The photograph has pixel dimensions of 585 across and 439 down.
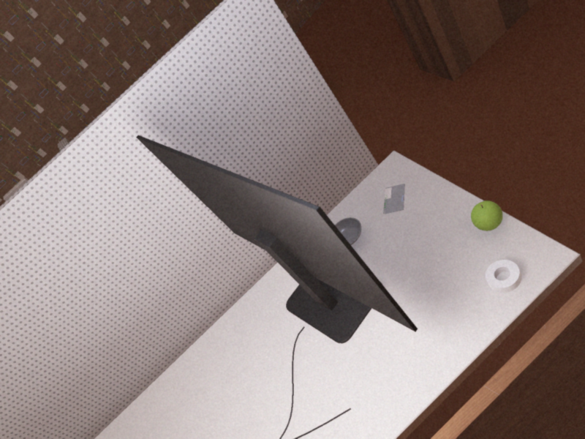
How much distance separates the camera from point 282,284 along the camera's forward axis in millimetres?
1424

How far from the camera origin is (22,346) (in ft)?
4.84

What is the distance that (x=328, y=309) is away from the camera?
1284 millimetres

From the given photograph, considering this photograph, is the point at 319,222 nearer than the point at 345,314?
Yes

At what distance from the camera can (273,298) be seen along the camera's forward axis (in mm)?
1412

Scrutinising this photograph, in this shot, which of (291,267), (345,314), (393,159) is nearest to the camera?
(291,267)

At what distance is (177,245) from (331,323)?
0.55 m

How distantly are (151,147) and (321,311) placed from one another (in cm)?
53.5

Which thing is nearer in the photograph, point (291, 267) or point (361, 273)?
point (361, 273)

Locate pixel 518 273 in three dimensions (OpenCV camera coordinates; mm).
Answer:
(441, 105, 1080)

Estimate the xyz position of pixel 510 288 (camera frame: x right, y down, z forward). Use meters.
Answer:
(0.425, 0.135, 1.080)

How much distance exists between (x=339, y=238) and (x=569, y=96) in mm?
2156

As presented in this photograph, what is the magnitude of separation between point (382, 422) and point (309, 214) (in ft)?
1.64

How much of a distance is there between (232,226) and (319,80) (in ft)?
1.64

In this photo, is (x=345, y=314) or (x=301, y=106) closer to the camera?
(x=345, y=314)

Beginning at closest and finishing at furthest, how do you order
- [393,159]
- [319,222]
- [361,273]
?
[319,222], [361,273], [393,159]

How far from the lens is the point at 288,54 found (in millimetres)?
1471

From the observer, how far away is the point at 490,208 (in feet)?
3.79

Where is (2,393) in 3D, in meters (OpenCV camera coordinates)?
(-0.792, 0.475, 1.510)

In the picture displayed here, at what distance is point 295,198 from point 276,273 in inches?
26.72

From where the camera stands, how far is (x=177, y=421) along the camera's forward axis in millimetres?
1336

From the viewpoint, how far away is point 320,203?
1754 mm

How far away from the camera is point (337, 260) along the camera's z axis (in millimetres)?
938
